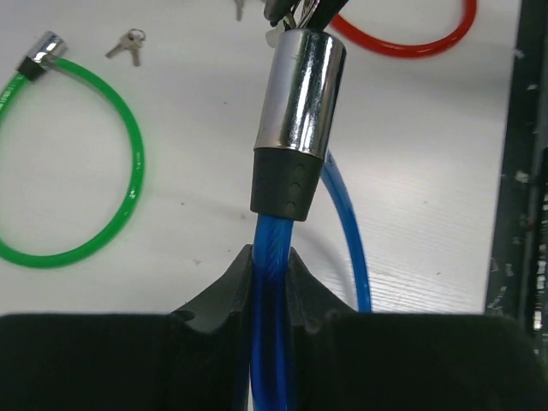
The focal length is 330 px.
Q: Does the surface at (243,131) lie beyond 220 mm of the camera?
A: Yes.
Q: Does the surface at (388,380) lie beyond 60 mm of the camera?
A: No.
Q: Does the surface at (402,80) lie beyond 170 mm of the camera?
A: Yes.
